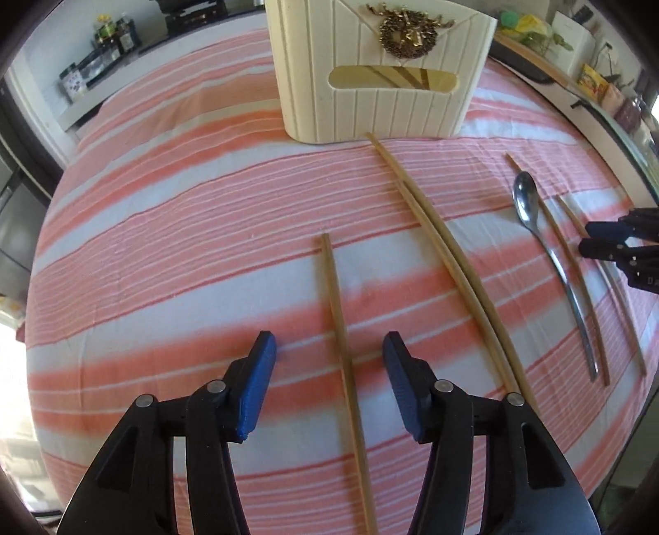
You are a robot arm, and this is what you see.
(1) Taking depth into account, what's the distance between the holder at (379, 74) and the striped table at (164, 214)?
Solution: About 180 mm
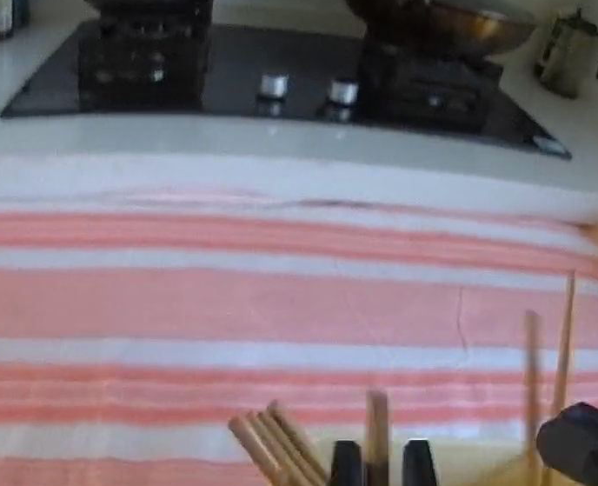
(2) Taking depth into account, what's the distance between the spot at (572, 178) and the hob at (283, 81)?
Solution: About 393 mm
